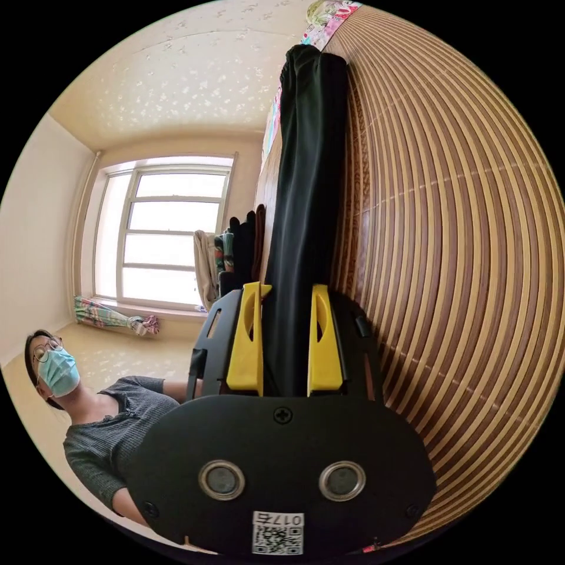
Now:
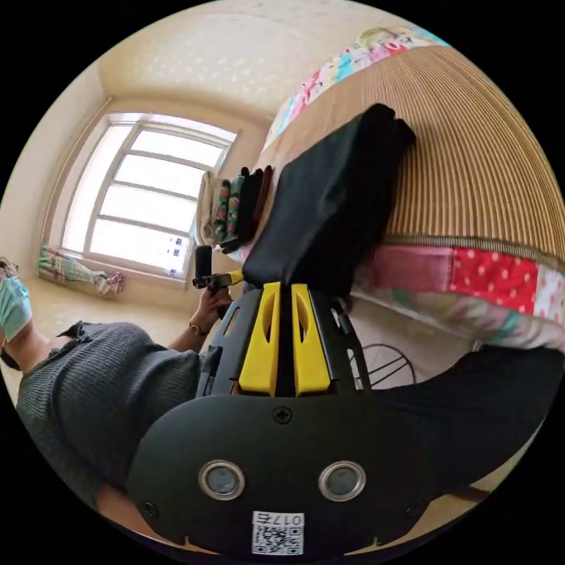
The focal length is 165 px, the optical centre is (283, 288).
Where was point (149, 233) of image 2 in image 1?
[174, 274]
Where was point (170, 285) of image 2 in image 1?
[203, 320]
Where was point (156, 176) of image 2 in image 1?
[168, 218]
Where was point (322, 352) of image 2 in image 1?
moved
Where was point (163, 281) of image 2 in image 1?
[195, 317]
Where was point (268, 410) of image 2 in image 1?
on the gripper
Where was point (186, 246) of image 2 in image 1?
hidden
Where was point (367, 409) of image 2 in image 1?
on the gripper
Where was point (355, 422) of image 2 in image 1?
on the gripper
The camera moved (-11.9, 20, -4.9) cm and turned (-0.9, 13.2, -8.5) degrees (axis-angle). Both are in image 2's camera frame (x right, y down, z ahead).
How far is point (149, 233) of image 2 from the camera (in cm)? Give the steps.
Match in image 1: (174, 274)
Lens distortion: too large to triangulate
Estimated depth ≈ 141.6 cm
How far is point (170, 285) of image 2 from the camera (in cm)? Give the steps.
Match in image 1: (203, 320)
Lens distortion: too large to triangulate
Estimated depth ≈ 153.0 cm
